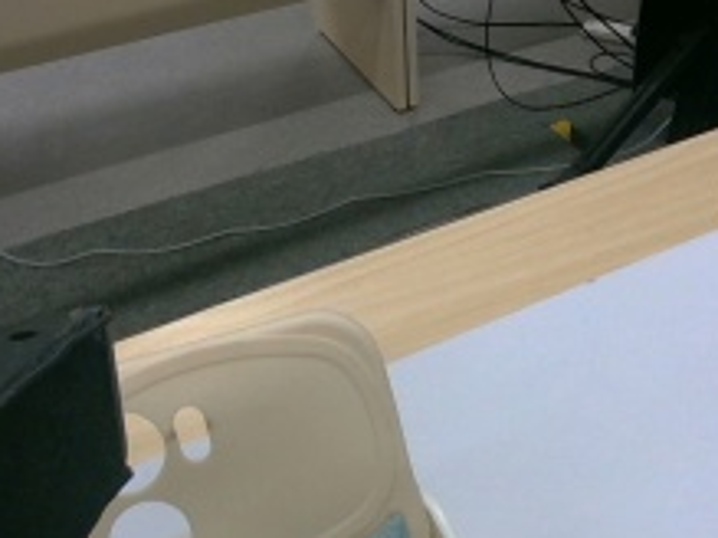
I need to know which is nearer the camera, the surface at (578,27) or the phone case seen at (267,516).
the phone case seen at (267,516)
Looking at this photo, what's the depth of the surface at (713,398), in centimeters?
31 centimeters
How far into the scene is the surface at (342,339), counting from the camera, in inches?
7 inches
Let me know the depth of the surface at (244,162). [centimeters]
166 centimeters
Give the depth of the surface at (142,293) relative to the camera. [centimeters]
136 centimeters
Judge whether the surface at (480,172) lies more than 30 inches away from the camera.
yes
